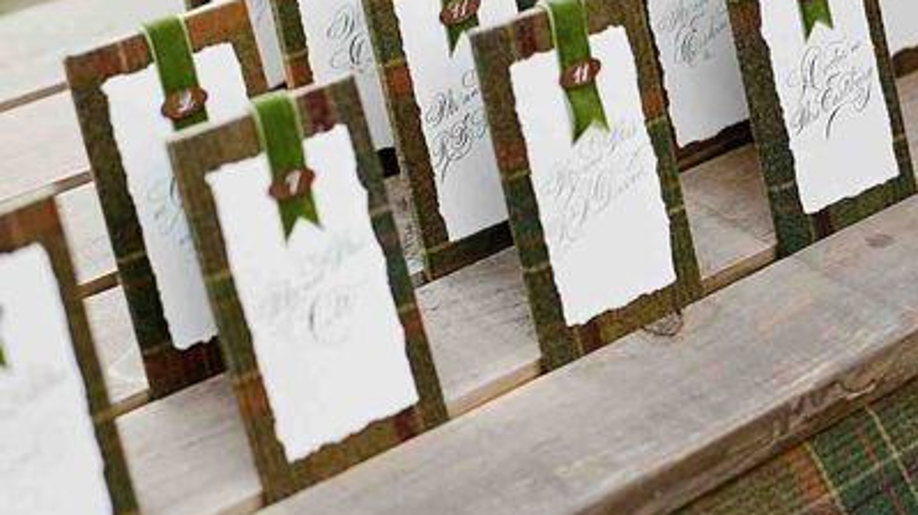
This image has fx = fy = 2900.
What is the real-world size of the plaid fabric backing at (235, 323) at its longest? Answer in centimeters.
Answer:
Probably 13.3 centimeters.
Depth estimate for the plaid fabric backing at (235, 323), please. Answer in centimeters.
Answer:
Close to 105.8 centimeters.
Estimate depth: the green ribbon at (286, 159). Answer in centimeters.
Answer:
106.4 centimeters or so.
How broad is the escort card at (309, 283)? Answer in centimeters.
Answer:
Just about 7.1 centimeters.
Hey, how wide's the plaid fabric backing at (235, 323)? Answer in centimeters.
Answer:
About 7.3 centimeters.
